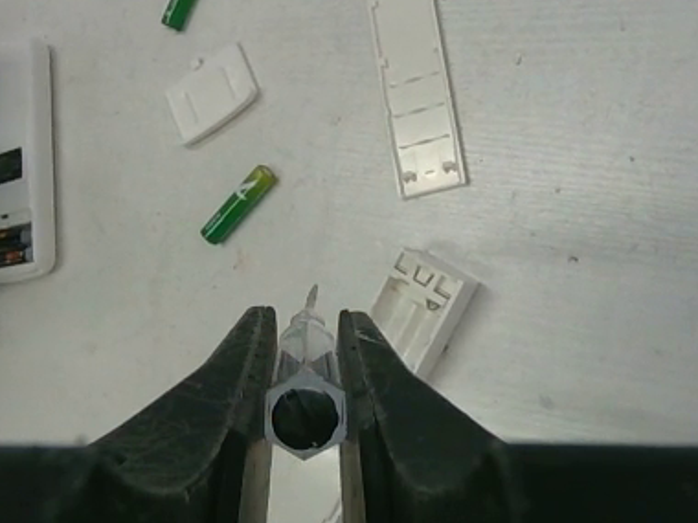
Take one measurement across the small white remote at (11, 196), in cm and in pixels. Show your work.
True span ≈ 13.5 cm
Edges: (10, 47), (13, 281)
Apparent span = sqrt((13 - 10)^2 + (281 - 47)^2) = 234 px
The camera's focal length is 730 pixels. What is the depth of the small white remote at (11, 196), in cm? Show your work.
Distance from the camera = focal length * true span / apparent span = 730 * 13.5 / 234 = 42.1 cm
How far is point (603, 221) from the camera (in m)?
0.261
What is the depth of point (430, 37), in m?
0.297
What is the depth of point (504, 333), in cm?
27.4
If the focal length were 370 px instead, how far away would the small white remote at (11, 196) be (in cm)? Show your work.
Distance from the camera = focal length * true span / apparent span = 370 * 13.5 / 234 = 21.3 cm
